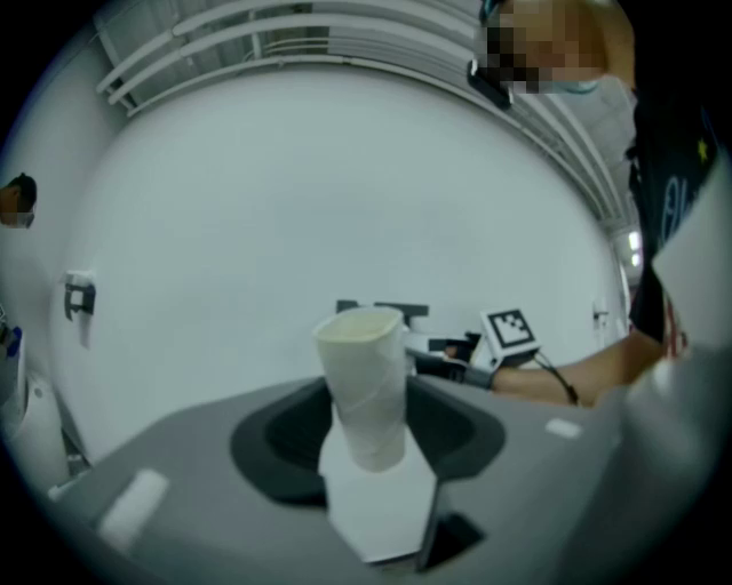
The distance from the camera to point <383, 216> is 422 mm.
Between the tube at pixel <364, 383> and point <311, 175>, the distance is 516 mm.
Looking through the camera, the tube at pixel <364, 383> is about 88 mm away.
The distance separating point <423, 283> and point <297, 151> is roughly 538 mm.
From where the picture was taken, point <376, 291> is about 389 mm away.
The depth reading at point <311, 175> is 412 mm.
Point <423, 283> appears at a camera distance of 410 mm.
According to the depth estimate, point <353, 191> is 422 mm from the camera.
